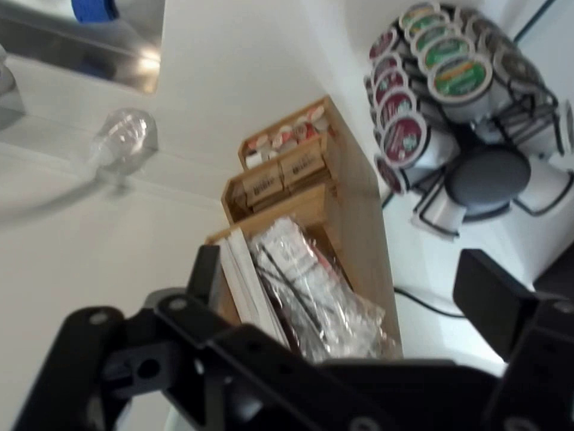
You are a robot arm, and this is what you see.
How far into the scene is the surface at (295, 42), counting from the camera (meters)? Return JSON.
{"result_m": 0.657}
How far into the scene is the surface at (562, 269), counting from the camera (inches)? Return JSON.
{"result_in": 33.1}
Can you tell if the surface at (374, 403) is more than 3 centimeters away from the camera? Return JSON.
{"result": true}
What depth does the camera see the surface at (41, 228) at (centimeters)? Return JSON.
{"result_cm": 61.0}
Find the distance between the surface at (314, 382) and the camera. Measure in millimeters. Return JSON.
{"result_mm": 80}
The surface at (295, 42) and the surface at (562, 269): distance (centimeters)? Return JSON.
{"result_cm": 63.3}
